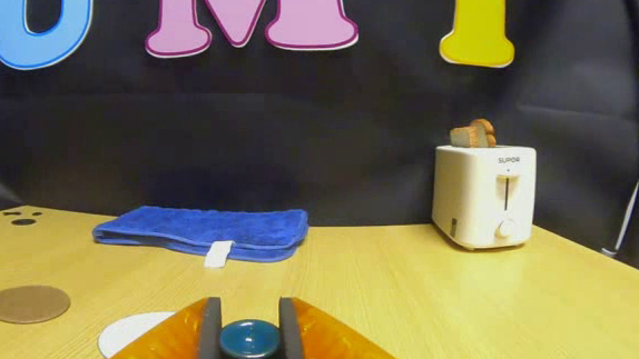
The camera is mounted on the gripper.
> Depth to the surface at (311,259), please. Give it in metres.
0.496 m
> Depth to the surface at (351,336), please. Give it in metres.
0.116 m
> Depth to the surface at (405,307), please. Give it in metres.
0.335 m
